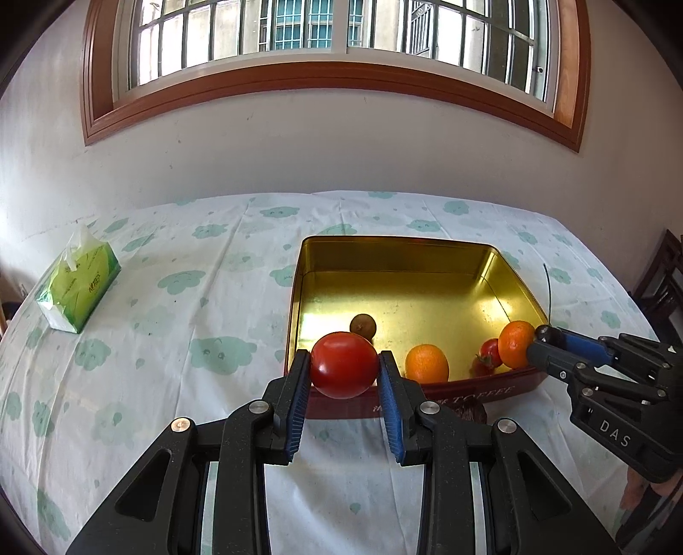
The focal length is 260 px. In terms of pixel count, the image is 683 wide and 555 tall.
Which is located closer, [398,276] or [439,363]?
[439,363]

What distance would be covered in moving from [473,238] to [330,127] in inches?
15.50

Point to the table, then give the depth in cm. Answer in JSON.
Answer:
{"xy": [171, 342], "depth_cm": 21.8}

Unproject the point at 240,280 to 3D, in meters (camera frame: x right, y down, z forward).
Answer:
(-0.121, -0.010, 0.293)

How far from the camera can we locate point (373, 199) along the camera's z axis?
476mm

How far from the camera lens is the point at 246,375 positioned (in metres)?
0.20

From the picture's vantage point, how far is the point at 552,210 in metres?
0.66

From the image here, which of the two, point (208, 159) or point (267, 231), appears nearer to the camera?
point (267, 231)

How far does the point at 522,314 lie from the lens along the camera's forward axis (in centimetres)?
23.5

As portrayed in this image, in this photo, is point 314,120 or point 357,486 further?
point 314,120

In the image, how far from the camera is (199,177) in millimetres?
558

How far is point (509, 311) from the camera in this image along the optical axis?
0.855 feet

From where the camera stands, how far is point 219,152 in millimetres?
525

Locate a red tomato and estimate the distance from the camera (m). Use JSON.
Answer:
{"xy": [344, 365], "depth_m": 0.102}

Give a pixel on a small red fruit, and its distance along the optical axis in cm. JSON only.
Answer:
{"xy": [491, 353], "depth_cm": 20.3}

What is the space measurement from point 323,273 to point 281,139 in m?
0.41

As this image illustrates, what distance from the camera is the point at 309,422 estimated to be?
0.18 metres

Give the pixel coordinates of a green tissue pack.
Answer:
[79, 286]

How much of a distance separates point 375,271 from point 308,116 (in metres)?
0.43

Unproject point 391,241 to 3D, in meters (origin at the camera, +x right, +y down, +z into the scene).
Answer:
(0.053, -0.052, 0.287)

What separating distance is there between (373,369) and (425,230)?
1.144 feet

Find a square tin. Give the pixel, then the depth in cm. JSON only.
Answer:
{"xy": [384, 256], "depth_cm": 30.0}
